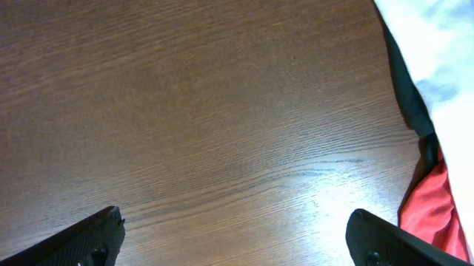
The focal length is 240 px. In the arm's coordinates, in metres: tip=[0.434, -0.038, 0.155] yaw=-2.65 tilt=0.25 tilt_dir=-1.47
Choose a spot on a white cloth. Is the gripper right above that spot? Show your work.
White cloth: pixel (430, 24)
Going straight down, the gripper lands at: (220, 134)
Gap right in the picture ≈ 0.196 m
Gap up in the picture ≈ 0.108 m
Picture right, in the arm's axes = (cos(yaw), sin(yaw)) = (cos(-2.65), sin(-2.65)) = (-0.882, -0.472)
Picture up, in the arm's axes = (-sin(yaw), cos(yaw)) = (0.472, -0.882)
Move = gap right × picture right + gap up × picture up = 0.196 × (-0.882, -0.472) + 0.108 × (0.472, -0.882) = (-0.122, -0.188) m
Goal = tip + move = (0.434, -0.038) + (-0.122, -0.188) = (0.312, -0.226) m
Distance to move = √((-0.122)² + (-0.188)²) = 0.224 m
Lined up (within 0.02 m)? 0.224 ≥ 0.02, so no
